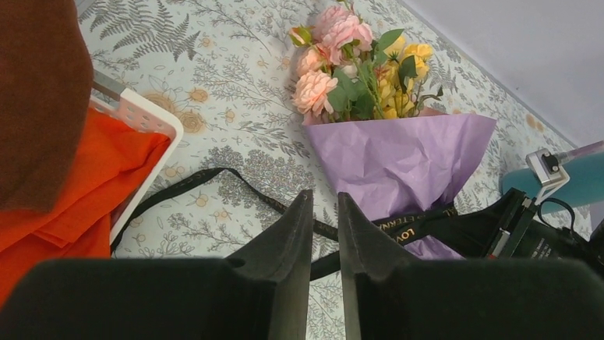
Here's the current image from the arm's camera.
Input: what's the side-to-side gap from the fingers to the pink rose at [315, 84]
(in centimeters) Digits only. Count left as positive.
Output: +2.1
Input: How far is the pink rose at [315, 84] in front of your fingers, counting only the gripper's forward direction, in centimeters? Digits only.
Output: 27.8
